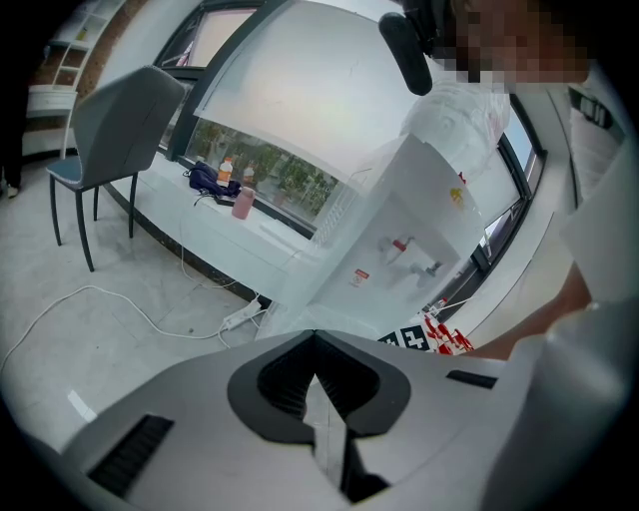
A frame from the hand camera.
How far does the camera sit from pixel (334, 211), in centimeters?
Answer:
42.0 cm
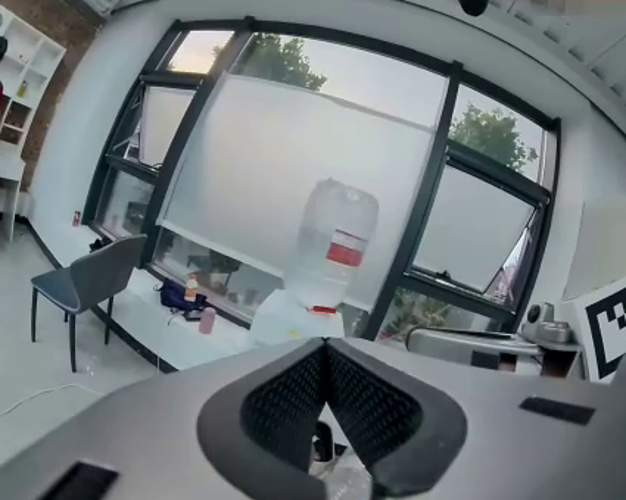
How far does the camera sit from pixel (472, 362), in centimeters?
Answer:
13.0 cm
